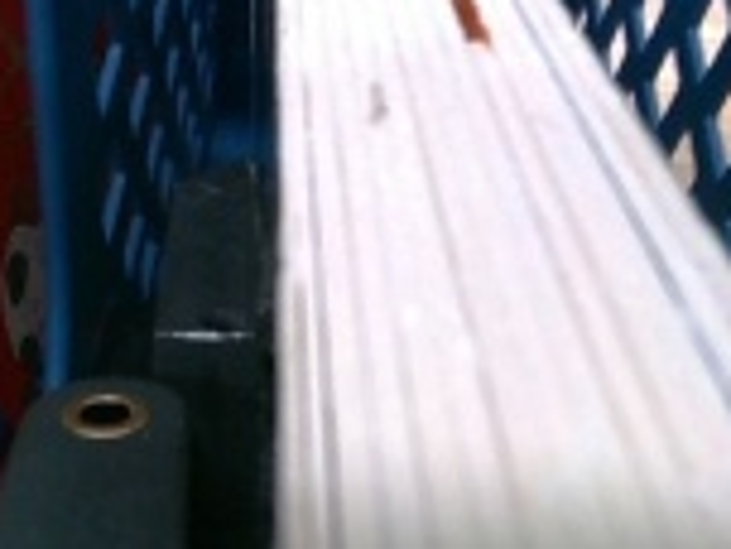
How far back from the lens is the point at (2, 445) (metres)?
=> 0.158 m
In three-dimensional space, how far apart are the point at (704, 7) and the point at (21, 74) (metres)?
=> 0.108 m
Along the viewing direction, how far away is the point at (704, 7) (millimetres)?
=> 158 mm
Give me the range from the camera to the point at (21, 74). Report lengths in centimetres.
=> 16.9 cm
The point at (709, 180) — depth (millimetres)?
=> 151 mm
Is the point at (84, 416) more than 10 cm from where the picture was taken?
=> No
